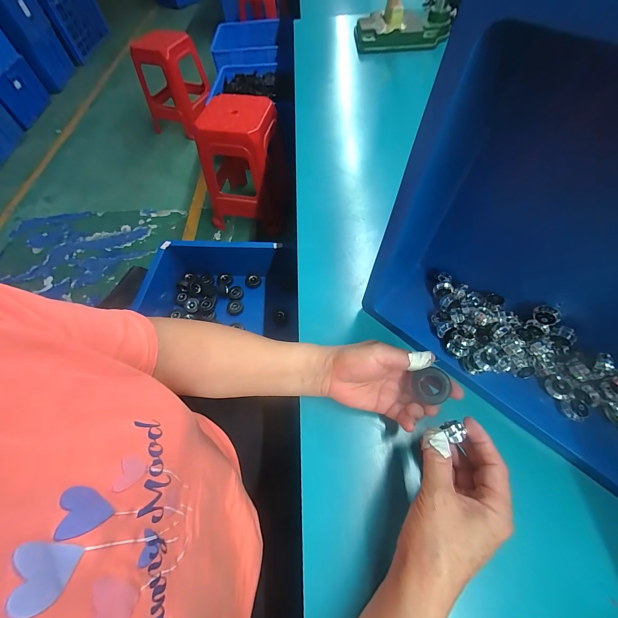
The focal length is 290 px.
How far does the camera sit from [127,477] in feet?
0.644

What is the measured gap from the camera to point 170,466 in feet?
0.759

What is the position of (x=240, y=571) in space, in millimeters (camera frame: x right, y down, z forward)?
(-78, 296, 323)

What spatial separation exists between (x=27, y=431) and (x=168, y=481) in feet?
0.339

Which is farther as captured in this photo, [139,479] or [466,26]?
[139,479]

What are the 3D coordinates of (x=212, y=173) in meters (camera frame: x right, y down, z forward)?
(-0.449, -0.630, 1.329)

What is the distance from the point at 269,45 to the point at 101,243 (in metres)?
1.739

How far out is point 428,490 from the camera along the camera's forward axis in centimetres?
22.7

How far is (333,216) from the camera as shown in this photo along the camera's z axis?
0.489 meters

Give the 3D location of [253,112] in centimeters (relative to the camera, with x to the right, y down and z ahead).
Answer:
(-23.8, -84.5, 123.1)

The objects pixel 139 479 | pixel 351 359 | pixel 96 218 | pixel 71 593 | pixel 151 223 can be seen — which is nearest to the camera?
pixel 71 593

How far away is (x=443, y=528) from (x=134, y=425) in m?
0.245

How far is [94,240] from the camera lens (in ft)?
5.703

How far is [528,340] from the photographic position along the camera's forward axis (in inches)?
13.22

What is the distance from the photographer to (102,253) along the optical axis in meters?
1.644

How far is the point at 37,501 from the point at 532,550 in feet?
1.348

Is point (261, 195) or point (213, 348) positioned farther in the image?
point (261, 195)

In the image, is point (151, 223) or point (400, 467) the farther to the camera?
point (151, 223)

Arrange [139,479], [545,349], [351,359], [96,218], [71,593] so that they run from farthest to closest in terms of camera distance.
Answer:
[96,218] > [545,349] > [351,359] > [139,479] > [71,593]

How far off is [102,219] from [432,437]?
2.279 meters

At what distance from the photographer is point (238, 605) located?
308 mm

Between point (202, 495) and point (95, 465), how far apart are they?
124mm

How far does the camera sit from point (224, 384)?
1.056 ft
